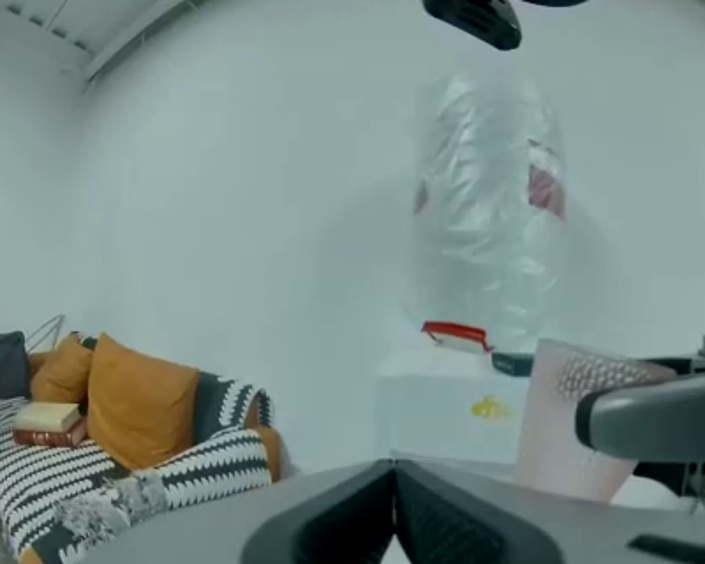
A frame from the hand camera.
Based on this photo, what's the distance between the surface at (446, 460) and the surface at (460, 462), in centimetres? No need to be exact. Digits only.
2
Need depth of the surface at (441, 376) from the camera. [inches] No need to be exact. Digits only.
11
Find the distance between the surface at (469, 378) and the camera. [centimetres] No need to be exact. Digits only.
27
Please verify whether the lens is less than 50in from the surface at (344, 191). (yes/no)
Yes.
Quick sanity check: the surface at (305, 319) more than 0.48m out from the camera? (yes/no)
Yes.
